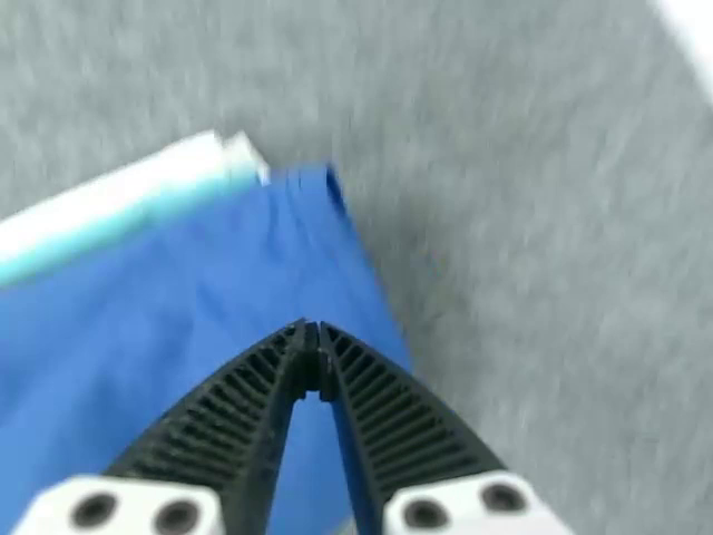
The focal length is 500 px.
What's the as-the-crow-flies distance from the spot at (224, 256) to the spot at (101, 373)?
A. 7 cm B. 34 cm C. 16 cm D. 3 cm

A. 7 cm

Find out if the spot at (396, 107) is farther than 47 cm from the camera
A. Yes B. No

B. No

Give the 3D distance separating the spot at (135, 124) and the spot at (231, 428).
A. 22 cm B. 13 cm

A. 22 cm

Straight-line distance, the spot at (205, 301) to the spot at (497, 398)?
A. 64 cm B. 32 cm C. 16 cm D. 8 cm

C. 16 cm

How far away does the spot at (231, 428) sit from the point where this was shot?
A. 4 cm B. 9 cm C. 6 cm

B. 9 cm

Which would the camera see as farther away: the spot at (497, 398) or the spot at (101, 373)?
A. the spot at (101, 373) B. the spot at (497, 398)

B. the spot at (497, 398)

what depth is the spot at (224, 256) at
A. 24 cm B. 13 cm C. 48 cm

A. 24 cm

what is distance of the spot at (135, 124) to the camera
A. 9 cm B. 27 cm C. 16 cm D. 46 cm

B. 27 cm

